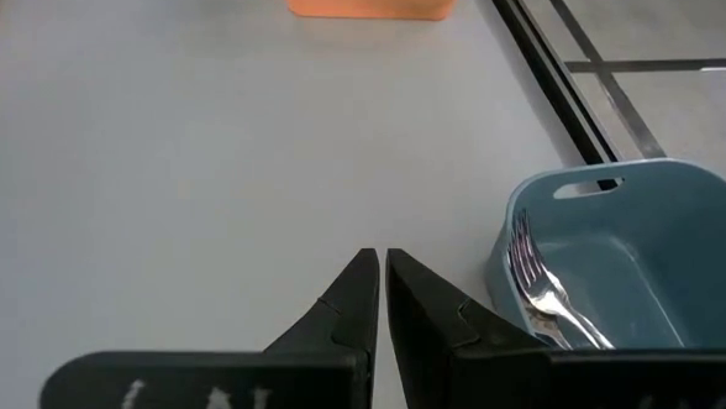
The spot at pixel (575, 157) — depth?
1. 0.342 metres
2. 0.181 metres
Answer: 1.
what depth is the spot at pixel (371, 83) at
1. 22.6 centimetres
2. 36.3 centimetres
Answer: 2.
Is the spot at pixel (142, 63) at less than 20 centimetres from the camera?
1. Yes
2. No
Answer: 2.
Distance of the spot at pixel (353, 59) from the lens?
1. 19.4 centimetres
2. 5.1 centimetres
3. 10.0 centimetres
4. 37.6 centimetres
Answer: 4.
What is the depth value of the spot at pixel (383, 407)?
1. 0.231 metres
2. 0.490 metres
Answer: 1.
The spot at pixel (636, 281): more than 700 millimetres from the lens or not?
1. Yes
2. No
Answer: 2.
